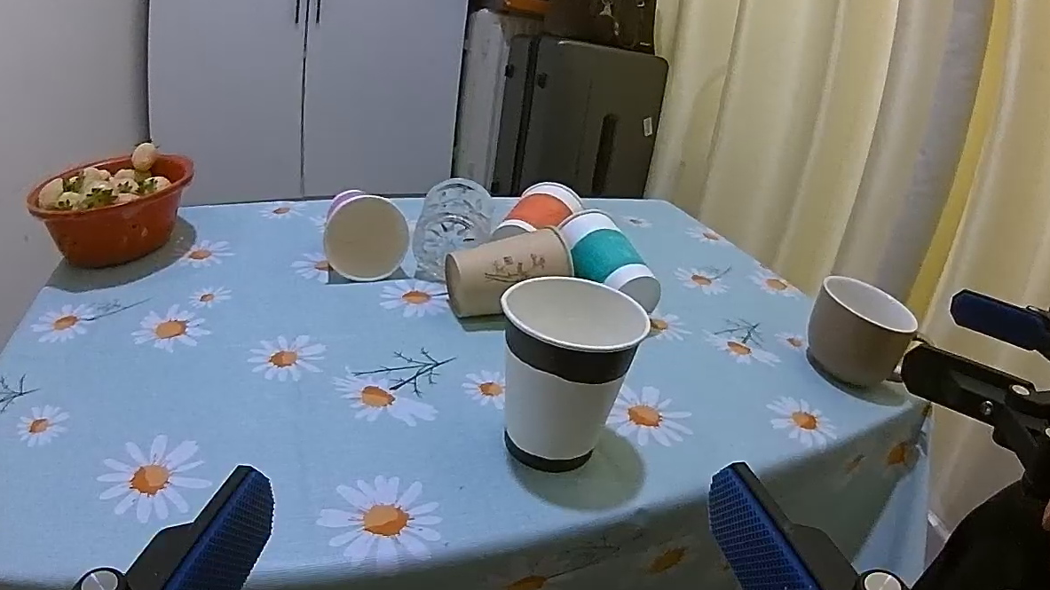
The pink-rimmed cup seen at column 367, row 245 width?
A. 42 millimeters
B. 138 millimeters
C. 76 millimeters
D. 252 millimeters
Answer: C. 76 millimeters
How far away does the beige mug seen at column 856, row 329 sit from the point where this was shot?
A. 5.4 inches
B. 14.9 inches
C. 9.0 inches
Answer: B. 14.9 inches
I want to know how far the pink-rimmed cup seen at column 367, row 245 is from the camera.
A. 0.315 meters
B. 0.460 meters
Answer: B. 0.460 meters
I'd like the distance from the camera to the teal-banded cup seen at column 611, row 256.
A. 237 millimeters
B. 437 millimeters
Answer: B. 437 millimeters
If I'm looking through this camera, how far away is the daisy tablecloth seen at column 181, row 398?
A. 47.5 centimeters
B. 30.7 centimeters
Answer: B. 30.7 centimeters
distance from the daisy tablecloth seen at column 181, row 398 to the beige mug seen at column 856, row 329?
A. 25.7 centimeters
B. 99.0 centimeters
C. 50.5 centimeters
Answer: C. 50.5 centimeters
